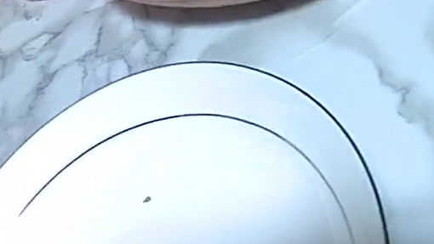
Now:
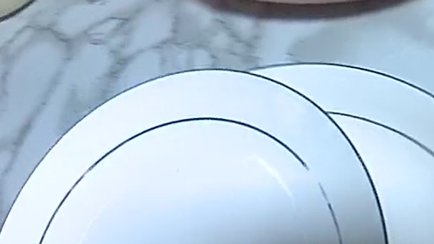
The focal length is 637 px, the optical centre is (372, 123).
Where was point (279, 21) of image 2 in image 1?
[195, 27]
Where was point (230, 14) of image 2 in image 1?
[150, 22]
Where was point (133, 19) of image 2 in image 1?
[62, 33]
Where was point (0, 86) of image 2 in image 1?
out of view
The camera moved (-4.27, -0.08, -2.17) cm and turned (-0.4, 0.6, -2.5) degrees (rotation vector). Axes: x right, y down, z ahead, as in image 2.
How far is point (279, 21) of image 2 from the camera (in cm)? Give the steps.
Same point in image 1: (195, 27)
Lens distortion: too large to triangulate
Depth by eye ~ 33.7 cm
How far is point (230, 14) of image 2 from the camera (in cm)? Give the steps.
Same point in image 1: (150, 22)
Lens distortion: too large to triangulate
Depth by eye ~ 35.3 cm
